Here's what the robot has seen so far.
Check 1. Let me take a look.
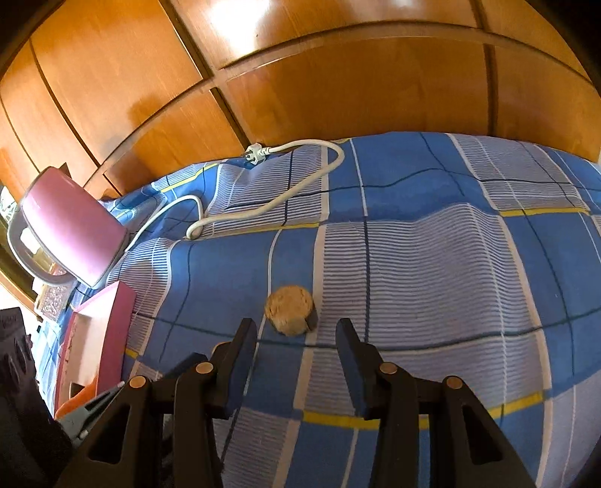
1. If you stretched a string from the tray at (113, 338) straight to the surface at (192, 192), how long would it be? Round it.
11 inches
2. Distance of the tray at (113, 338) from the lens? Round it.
7 inches
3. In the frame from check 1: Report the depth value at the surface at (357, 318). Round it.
6 inches
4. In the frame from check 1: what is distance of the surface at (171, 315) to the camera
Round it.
8 inches
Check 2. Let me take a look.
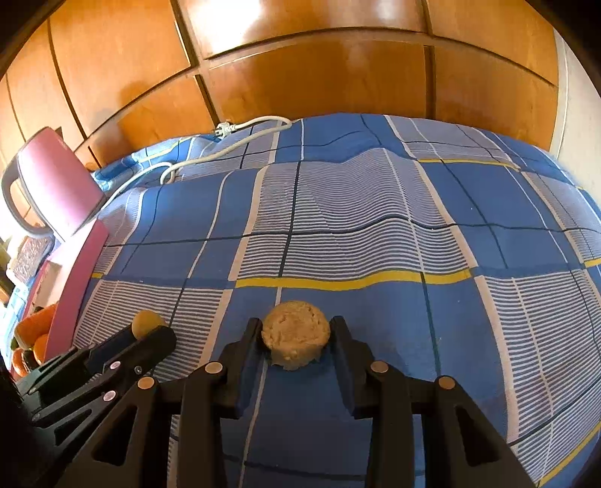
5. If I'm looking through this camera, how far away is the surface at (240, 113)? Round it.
14 inches
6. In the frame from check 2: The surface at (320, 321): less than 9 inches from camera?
yep
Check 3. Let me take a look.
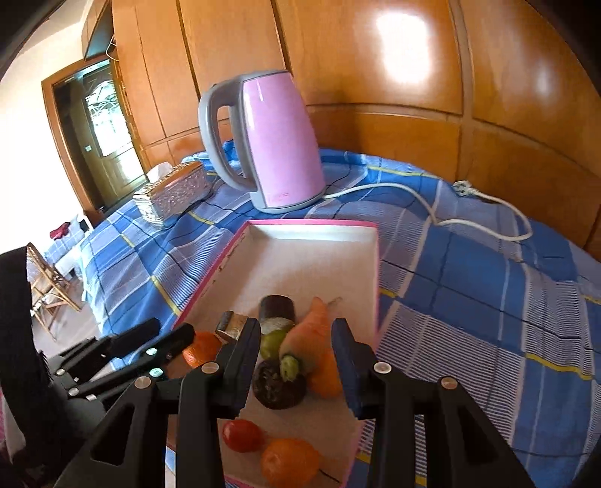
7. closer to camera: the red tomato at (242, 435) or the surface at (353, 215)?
the red tomato at (242, 435)
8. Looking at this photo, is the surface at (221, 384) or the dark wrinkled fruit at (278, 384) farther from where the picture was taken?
the dark wrinkled fruit at (278, 384)
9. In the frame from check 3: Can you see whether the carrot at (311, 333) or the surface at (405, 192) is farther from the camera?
the surface at (405, 192)
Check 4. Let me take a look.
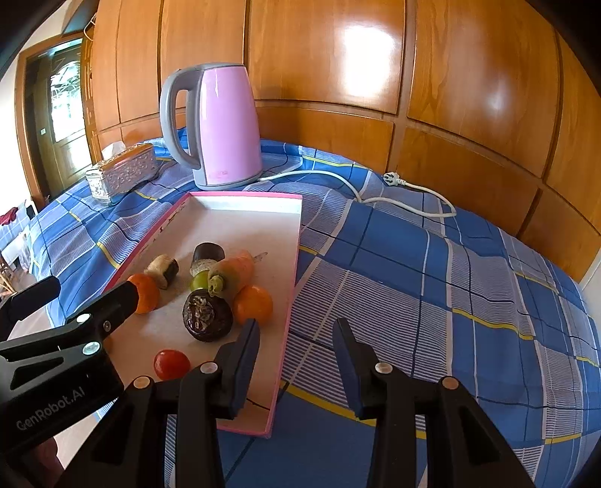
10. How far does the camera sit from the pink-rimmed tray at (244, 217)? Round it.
13 inches
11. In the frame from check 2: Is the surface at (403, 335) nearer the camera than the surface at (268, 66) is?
yep
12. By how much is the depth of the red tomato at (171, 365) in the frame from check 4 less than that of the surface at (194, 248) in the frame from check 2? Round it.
2 inches
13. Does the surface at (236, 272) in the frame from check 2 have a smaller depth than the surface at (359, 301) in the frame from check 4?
yep
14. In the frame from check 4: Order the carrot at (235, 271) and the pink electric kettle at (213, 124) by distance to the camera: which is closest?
the carrot
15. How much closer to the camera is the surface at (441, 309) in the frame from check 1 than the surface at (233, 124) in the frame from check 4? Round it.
8 inches
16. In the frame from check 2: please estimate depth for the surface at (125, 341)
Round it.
5 inches
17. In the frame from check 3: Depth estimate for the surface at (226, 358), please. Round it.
3 inches
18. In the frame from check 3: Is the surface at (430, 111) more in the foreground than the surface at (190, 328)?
nope
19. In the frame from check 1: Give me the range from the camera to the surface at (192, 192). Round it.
14 inches
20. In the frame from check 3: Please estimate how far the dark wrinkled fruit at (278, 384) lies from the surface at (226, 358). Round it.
3 inches
